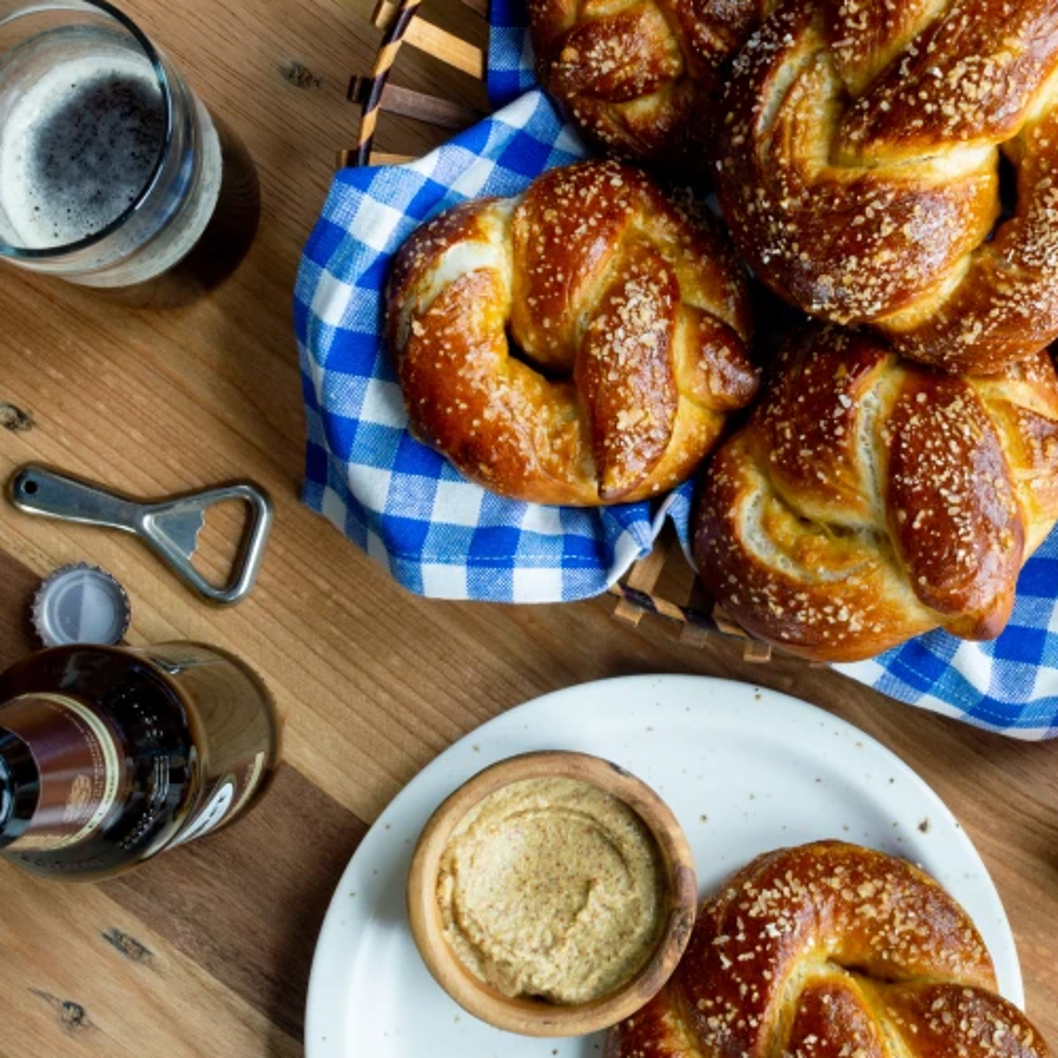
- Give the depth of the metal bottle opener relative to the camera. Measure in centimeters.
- 57.6 cm
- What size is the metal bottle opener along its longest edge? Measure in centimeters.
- 8.1 cm
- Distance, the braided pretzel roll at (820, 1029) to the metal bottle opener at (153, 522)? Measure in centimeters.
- 25.7 cm
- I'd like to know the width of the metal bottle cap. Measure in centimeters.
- 3.1 cm
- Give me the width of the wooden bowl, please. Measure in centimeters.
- 8.4 cm
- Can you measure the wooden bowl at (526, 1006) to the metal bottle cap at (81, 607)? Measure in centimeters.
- 18.9 cm
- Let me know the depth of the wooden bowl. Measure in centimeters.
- 54.4 cm
